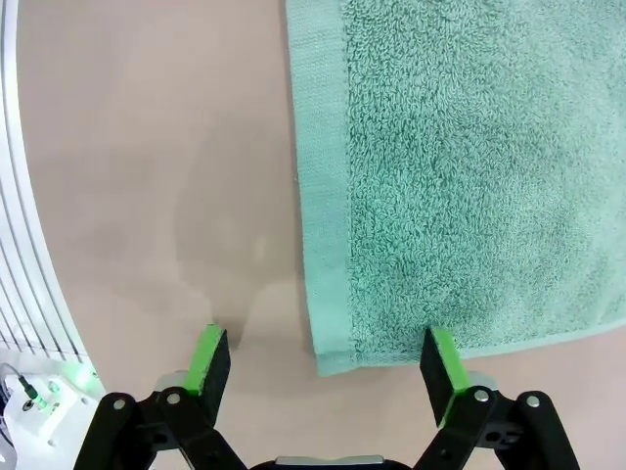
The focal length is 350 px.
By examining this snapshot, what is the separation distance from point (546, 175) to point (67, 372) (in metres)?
0.49

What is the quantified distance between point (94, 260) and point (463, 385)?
0.485ft

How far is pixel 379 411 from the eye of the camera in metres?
0.17

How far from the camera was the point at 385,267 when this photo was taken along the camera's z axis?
0.433ft

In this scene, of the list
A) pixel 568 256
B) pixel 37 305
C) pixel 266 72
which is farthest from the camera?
pixel 37 305

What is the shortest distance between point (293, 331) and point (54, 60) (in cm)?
14.9

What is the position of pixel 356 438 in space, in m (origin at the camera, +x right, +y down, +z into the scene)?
(0.024, 0.108, 0.177)

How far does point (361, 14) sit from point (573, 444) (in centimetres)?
33.4

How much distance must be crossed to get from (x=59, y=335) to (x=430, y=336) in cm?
40.6

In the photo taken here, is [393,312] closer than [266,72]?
No

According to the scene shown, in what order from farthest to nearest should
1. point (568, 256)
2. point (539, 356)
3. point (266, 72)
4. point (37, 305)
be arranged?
point (37, 305)
point (539, 356)
point (568, 256)
point (266, 72)

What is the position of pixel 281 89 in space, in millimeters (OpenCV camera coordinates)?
(-11, -49, 106)

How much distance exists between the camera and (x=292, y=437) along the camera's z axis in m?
0.18

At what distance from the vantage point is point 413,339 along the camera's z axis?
0.15m

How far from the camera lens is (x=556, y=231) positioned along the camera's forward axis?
12.6 cm

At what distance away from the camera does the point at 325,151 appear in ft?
0.38

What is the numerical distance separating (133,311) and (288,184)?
9.0 centimetres

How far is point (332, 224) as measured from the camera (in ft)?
0.41

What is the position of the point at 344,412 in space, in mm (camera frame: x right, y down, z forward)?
(16, 86, 167)

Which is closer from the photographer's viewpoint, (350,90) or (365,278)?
(350,90)

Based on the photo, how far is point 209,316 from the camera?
142 mm

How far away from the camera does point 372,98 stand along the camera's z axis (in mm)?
107

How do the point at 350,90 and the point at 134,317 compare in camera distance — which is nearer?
the point at 350,90
